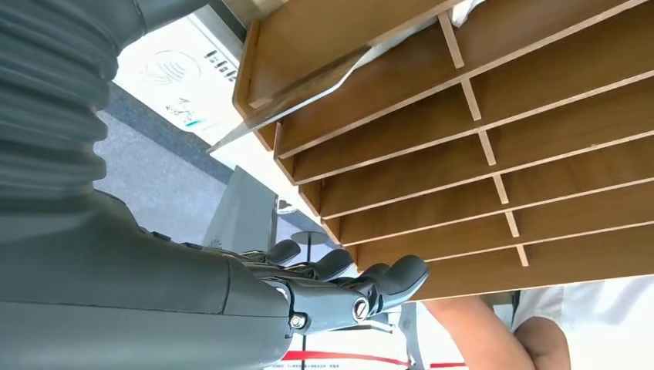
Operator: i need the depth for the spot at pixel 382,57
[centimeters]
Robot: 17.0 centimeters
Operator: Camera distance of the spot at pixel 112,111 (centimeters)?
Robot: 147.2 centimeters
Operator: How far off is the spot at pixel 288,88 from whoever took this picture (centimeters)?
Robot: 15.6 centimeters
